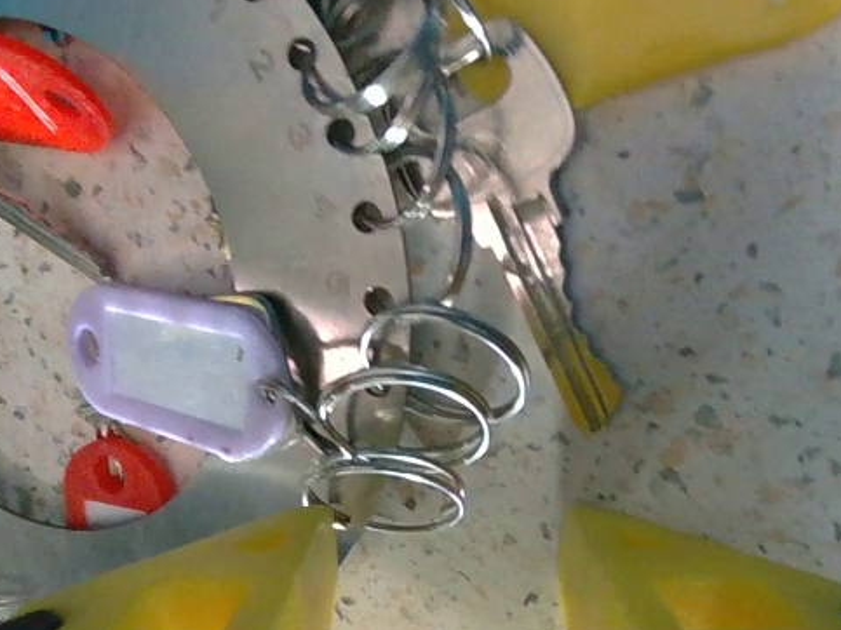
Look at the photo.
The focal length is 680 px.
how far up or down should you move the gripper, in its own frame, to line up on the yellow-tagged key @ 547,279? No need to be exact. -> Up by 3 cm.
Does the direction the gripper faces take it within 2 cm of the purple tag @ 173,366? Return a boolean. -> False
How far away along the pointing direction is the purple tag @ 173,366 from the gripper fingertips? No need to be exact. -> About 2 cm.
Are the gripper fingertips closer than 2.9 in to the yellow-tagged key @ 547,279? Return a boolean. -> True
